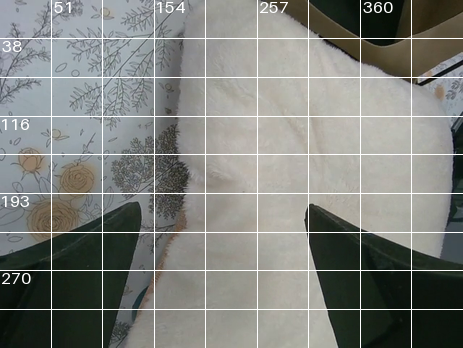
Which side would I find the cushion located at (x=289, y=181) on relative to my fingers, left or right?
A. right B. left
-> A
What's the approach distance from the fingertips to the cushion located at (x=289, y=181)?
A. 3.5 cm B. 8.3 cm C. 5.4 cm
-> C
